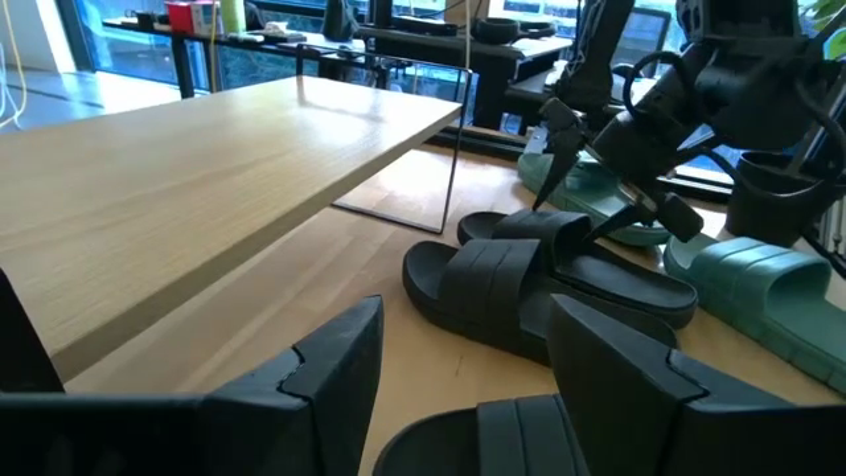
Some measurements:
[request] A curtain drawn across the picture starting from the left side would cover which first, the green slide at pixel (759, 282) or the black slide at pixel (598, 271)?
[reply] The black slide
[request] Suppose a toy car drives from the green slide at pixel (759, 282) straight to the photo's left side. Does it have to cross the middle of the photo?
[reply] Yes
